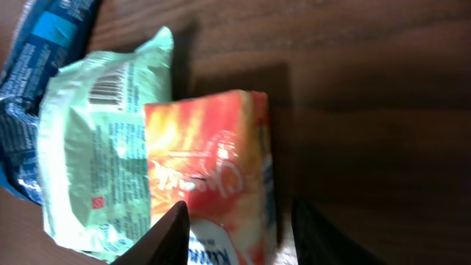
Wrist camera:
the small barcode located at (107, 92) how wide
Around 0.5 inches.
